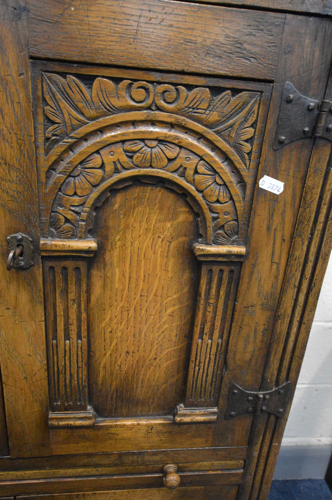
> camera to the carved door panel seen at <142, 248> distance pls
Approximately 59.6 centimeters.
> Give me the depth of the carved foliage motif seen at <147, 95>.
Looks like 53.0 centimeters.
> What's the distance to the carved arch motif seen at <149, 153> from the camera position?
Looks like 55.2 centimeters.
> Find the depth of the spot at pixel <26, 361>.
Depth: 62.0 centimeters.
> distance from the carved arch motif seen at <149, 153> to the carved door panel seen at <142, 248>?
My estimate is 13.0 centimeters.
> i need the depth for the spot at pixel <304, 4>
About 51.1 centimeters from the camera.
